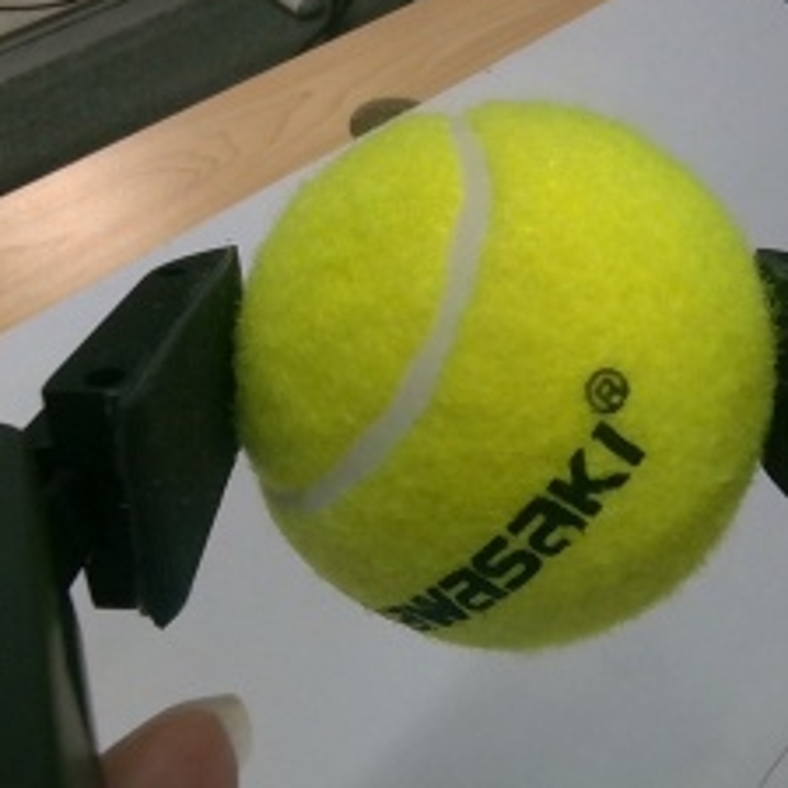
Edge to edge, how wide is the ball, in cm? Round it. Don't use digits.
seven centimetres
